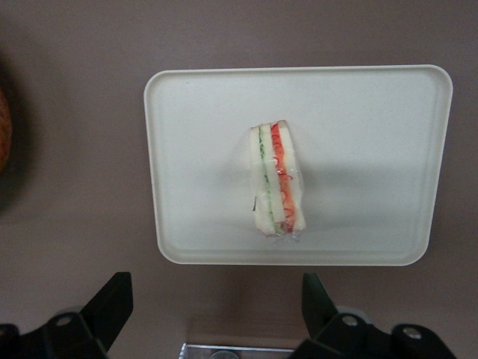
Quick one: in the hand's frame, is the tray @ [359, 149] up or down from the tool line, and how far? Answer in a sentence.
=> The vertical component of the tray @ [359, 149]'s offset from the gripper axis, in the wrist image, is 5.9 cm up.
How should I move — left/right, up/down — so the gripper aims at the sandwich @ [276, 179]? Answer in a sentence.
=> To point right at the sandwich @ [276, 179], I need to shift 5.3 cm to the right and 2.9 cm up.
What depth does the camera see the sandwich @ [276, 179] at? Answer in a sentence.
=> From the viewpoint of this photo, the sandwich @ [276, 179] is 32.7 cm away.
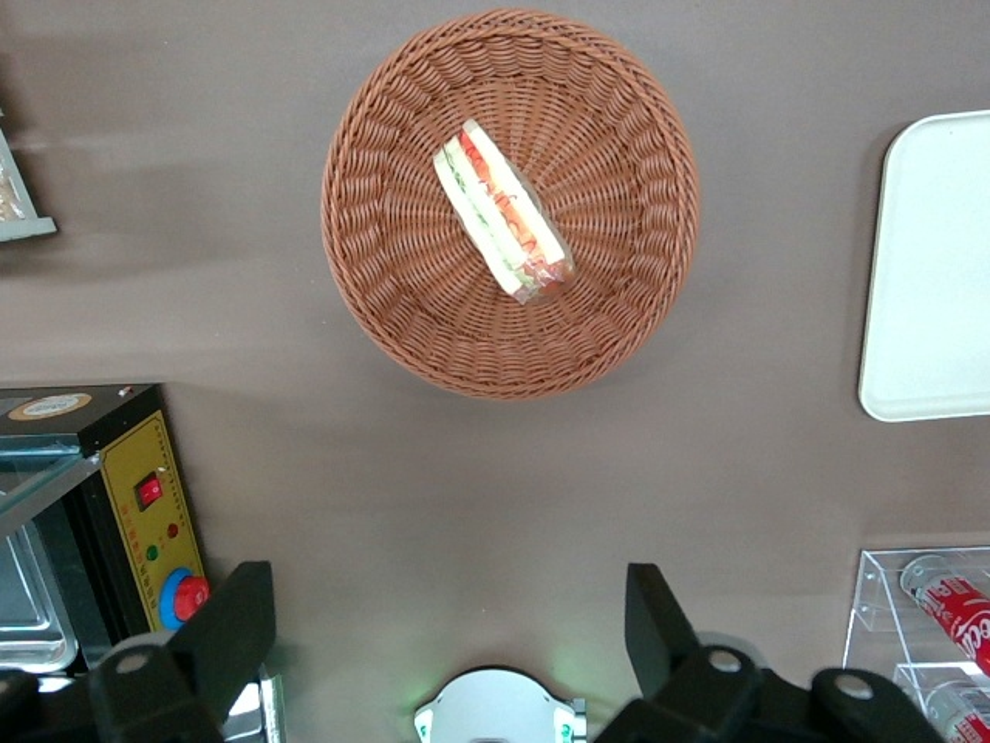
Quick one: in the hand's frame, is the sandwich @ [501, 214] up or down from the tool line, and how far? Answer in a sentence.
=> The vertical component of the sandwich @ [501, 214]'s offset from the gripper axis, in the wrist image, is 12.3 cm up.
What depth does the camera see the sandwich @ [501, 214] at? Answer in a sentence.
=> From the viewpoint of this photo, the sandwich @ [501, 214] is 42.1 cm away.
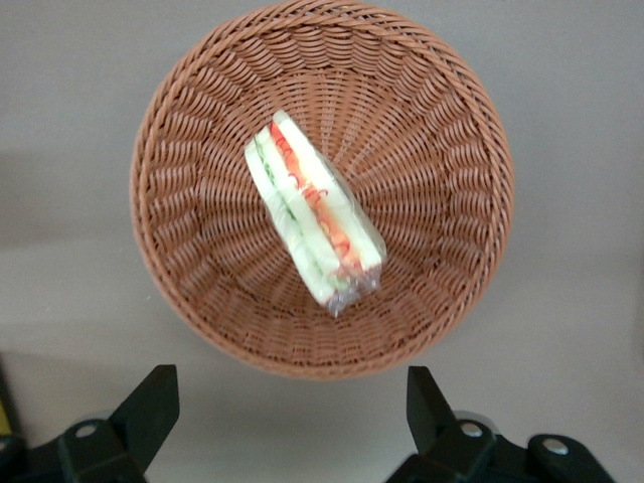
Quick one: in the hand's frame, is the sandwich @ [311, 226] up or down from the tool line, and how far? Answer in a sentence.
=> The vertical component of the sandwich @ [311, 226]'s offset from the gripper axis, in the wrist image, is 5.0 cm up.
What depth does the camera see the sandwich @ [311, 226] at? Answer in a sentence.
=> From the viewpoint of this photo, the sandwich @ [311, 226] is 24.9 cm away.
